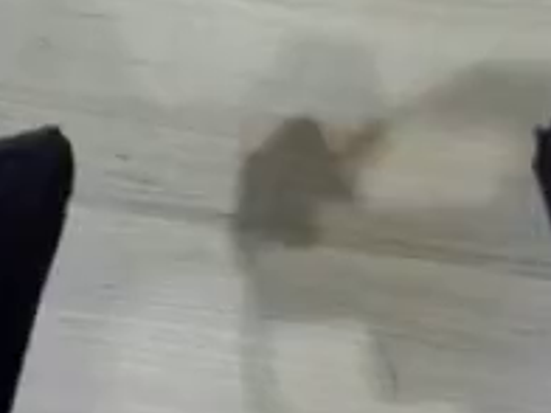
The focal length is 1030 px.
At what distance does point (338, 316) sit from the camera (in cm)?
40.3

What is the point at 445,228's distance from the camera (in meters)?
0.397

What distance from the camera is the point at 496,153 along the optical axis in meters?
0.392

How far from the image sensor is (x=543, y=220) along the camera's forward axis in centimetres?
39.2

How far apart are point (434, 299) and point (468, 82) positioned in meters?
0.084

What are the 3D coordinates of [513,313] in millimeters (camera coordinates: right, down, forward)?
(90, 40, 396)

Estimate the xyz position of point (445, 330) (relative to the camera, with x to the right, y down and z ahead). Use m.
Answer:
(0.065, 0.046, 0.399)

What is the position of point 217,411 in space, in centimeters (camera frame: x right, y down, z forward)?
(-2.2, 7.8, 41.1)

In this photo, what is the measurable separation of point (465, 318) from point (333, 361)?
0.053m

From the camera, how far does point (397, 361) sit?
0.402 metres

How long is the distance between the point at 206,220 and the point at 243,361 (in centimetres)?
5.6

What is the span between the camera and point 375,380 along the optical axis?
0.403 metres

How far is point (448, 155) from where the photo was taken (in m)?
0.395

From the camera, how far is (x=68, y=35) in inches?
16.11

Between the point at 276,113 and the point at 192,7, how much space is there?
0.178ft

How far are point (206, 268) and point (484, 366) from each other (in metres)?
0.112

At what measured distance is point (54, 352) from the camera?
417 millimetres

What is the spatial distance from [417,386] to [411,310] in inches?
1.12
